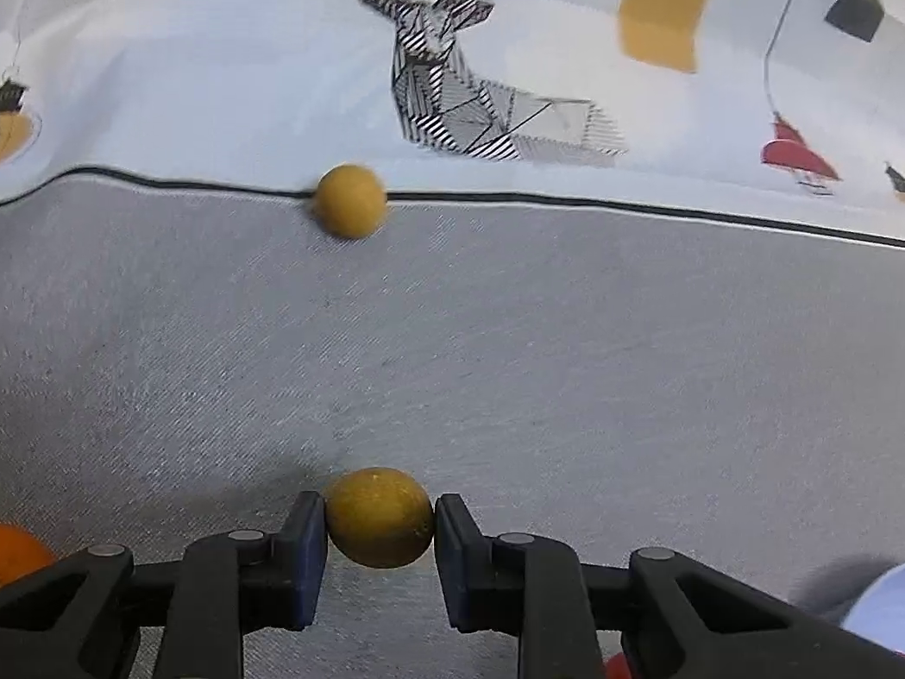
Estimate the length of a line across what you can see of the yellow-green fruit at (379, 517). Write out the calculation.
Real span ≈ 2.3 cm
Endpoints: (377, 467), (382, 568)
Apparent span = √((382 - 377)² + (568 - 467)²) = 101 px
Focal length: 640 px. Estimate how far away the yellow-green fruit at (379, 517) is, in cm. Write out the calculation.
Distance = focal length · real span / apparent span = 640 · 2.3 / 101 = 14.6 cm
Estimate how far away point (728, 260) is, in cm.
29.0
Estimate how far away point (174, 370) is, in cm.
20.9
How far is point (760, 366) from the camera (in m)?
0.264
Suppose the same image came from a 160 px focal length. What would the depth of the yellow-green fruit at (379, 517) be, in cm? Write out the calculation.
Distance = focal length · real span / apparent span = 160 · 2.3 / 101 = 3.6 cm
